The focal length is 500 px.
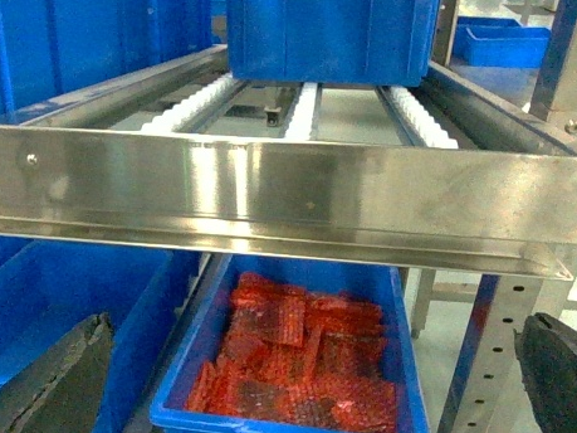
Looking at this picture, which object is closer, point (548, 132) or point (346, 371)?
point (548, 132)

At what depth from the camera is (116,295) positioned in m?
1.062

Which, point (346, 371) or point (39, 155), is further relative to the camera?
point (346, 371)

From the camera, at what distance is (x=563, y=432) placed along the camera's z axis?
0.088 m

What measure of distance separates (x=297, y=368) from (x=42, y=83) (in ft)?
1.959

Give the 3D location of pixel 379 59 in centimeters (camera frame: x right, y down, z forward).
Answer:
(14.4, -25.1, 80.9)

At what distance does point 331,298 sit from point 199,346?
30.0 cm

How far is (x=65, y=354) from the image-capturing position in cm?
8.1

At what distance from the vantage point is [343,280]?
1.027 meters

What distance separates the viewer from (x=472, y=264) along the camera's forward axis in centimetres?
40.9

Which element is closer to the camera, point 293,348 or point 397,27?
point 397,27

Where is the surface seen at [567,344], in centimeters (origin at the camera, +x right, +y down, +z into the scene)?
(5.0, 2.3, 9.2)

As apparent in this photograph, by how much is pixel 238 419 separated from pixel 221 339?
30.5 cm

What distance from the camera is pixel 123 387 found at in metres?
0.788

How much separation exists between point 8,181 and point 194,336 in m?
0.438

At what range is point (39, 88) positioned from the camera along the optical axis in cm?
51.4

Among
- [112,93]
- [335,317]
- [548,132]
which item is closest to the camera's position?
[548,132]

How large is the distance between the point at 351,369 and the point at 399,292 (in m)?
0.166

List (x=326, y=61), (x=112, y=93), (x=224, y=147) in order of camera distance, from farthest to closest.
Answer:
(x=326, y=61) > (x=112, y=93) > (x=224, y=147)

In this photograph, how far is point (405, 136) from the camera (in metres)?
0.591

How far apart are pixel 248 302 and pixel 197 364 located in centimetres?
21.1

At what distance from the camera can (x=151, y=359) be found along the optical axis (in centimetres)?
92.0

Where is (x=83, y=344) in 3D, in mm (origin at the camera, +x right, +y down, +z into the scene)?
(-35, 22, 83)
